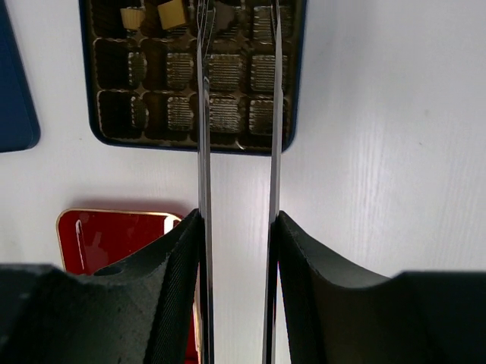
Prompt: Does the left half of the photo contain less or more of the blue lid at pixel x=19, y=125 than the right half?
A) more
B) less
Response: A) more

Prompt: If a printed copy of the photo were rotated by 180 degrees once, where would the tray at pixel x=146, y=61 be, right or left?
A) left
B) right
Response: B) right

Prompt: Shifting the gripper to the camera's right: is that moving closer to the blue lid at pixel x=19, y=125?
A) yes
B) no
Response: B) no

